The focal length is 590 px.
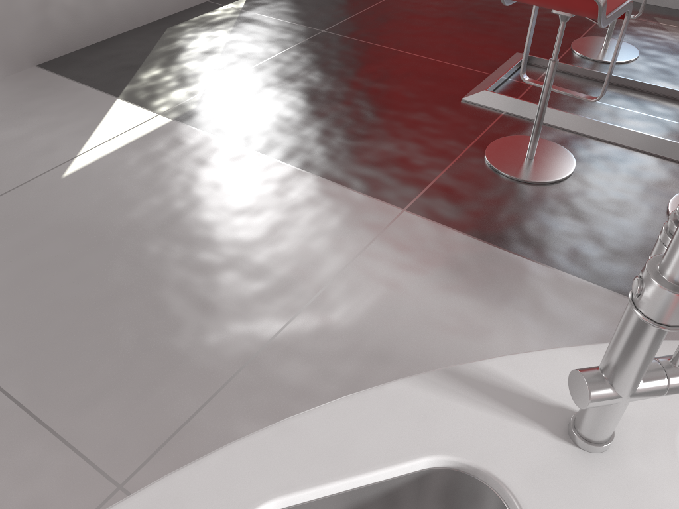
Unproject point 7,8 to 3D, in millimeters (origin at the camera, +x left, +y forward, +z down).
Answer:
(1893, 3354, -1401)

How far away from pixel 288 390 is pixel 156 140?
5.50 feet

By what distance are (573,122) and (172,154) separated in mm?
2021

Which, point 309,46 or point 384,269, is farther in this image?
point 309,46

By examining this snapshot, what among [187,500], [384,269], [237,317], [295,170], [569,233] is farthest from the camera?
[295,170]

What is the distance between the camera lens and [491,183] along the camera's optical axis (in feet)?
8.67

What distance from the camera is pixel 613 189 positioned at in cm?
261

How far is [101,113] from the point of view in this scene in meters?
3.15

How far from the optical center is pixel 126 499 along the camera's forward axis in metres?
0.62

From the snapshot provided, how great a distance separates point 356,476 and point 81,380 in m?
1.44

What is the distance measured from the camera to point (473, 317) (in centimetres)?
202

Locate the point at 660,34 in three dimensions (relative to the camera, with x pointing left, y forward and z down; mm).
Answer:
(-2199, 4026, -1505)

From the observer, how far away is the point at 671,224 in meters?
0.48

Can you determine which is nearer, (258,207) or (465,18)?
(258,207)

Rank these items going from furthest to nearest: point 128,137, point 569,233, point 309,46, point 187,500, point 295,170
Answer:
1. point 309,46
2. point 128,137
3. point 295,170
4. point 569,233
5. point 187,500

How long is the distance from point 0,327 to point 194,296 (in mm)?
645

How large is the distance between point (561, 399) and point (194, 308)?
1.54 metres

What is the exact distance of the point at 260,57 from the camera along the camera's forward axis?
3718 millimetres

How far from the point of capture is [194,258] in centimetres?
225

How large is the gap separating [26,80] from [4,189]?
46.5 inches

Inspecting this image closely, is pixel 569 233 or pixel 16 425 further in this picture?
pixel 569 233

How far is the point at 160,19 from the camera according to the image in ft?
13.9

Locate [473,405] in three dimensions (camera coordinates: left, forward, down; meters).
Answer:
(-0.16, 0.71, 0.18)
